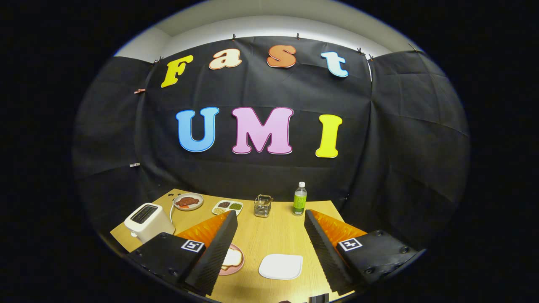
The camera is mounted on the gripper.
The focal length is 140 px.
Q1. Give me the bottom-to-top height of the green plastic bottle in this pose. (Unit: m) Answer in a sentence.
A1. It's 0.193m tall.

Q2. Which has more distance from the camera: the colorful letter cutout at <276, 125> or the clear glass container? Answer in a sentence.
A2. That's the colorful letter cutout.

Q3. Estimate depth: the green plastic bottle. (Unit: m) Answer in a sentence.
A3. The camera is 0.629m from the green plastic bottle.

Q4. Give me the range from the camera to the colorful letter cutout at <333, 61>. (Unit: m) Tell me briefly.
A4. About 0.732m from the camera.

